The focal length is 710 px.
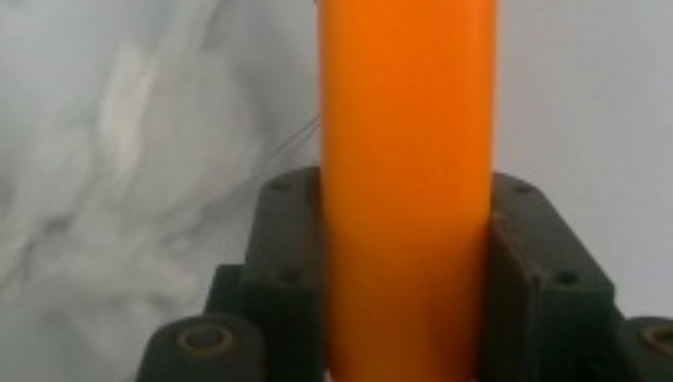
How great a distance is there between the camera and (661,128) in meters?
0.21

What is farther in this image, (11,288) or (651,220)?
(651,220)

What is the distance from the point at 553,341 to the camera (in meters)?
0.08

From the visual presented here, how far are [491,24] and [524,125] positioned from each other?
0.406 ft

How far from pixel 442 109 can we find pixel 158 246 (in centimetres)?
12.1

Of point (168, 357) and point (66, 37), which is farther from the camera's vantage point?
point (66, 37)

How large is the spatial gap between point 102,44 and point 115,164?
36 mm

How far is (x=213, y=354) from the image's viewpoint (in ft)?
0.23

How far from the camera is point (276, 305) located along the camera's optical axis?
0.08m

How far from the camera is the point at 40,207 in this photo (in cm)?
18.6

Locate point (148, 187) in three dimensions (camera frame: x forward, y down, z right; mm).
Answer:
(190, -1, -50)

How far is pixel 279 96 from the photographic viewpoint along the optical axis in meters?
0.20

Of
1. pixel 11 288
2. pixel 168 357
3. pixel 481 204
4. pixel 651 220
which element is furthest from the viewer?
pixel 651 220

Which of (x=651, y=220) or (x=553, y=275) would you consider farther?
(x=651, y=220)

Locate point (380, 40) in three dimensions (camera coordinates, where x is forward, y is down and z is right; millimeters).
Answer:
(84, -18, 5)

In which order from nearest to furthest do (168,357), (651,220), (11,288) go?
(168,357) < (11,288) < (651,220)

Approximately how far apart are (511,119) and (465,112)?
0.407ft

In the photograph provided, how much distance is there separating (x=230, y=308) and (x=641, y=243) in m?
0.15

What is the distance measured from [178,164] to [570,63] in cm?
11.7

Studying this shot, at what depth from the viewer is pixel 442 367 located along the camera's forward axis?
0.09 meters

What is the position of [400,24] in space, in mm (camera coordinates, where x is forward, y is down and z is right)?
(84, -20, 7)

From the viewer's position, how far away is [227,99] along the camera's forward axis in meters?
0.20

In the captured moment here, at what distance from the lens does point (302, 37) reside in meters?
0.20
